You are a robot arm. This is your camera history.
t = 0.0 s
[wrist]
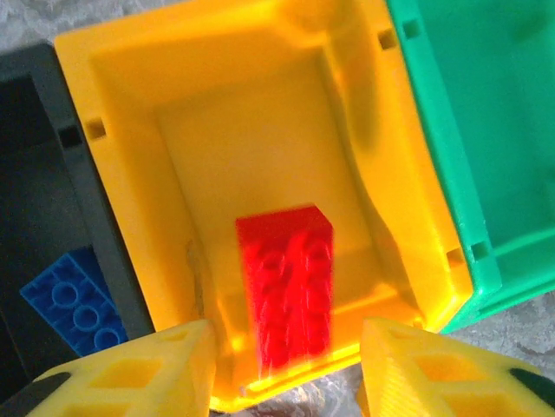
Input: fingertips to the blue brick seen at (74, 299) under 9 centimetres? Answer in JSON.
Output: {"estimate": false}
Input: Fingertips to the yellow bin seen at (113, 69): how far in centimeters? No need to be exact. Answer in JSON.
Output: {"estimate_cm": 12}
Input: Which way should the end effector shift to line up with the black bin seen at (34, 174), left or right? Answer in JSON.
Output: {"estimate": "left"}
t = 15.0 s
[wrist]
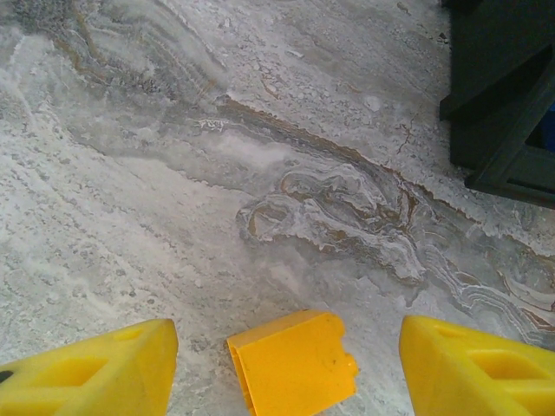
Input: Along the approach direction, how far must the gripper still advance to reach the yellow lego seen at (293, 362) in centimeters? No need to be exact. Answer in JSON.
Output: {"estimate_cm": 2}
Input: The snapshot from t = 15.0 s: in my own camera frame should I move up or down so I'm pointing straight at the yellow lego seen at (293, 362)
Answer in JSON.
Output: {"estimate": "down"}
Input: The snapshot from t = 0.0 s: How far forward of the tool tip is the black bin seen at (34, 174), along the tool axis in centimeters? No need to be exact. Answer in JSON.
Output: {"estimate_cm": 11}
